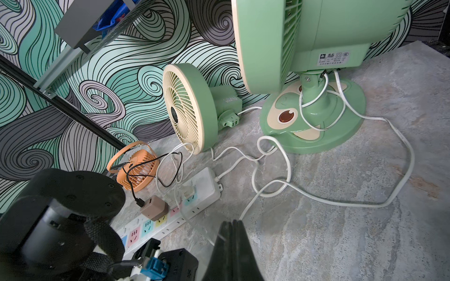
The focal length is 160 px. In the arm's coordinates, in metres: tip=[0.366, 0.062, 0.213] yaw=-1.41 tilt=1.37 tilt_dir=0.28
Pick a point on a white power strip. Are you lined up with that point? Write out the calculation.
White power strip: pixel (168, 220)
Where the gripper would land if it went straight down: (229, 228)
Gap right in the image ≈ -0.247 m
Gap up in the image ≈ 0.120 m
Image right, in the arm's axes = (cos(yaw), sin(yaw)) = (cos(-1.41), sin(-1.41)) = (0.160, -0.987)
Image up, in the arm's axes = (-sin(yaw), cos(yaw)) = (0.987, 0.160)
Move = gap right × image right + gap up × image up = -0.247 × (0.160, -0.987) + 0.120 × (0.987, 0.160) = (0.079, 0.263) m
New position = tip + move = (0.366, 0.062) + (0.079, 0.263) = (0.445, 0.325) m
Length of the move = √(0.079² + 0.263²) = 0.275 m
Lined up (within 0.02 m)? 0.275 ≥ 0.02, so no
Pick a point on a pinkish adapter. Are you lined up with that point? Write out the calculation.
Pinkish adapter: pixel (153, 207)
Where the gripper would land if it went straight down: (229, 228)
Gap right in the image ≈ -0.258 m
Gap up in the image ≈ 0.133 m
Image right, in the arm's axes = (cos(yaw), sin(yaw)) = (cos(-1.41), sin(-1.41)) = (0.160, -0.987)
Image up, in the arm's axes = (-sin(yaw), cos(yaw)) = (0.987, 0.160)
Move = gap right × image right + gap up × image up = -0.258 × (0.160, -0.987) + 0.133 × (0.987, 0.160) = (0.090, 0.276) m
New position = tip + move = (0.366, 0.062) + (0.090, 0.276) = (0.456, 0.338) m
Length of the move = √(0.090² + 0.276²) = 0.290 m
Lined up (within 0.02 m)? 0.290 ≥ 0.02, so no
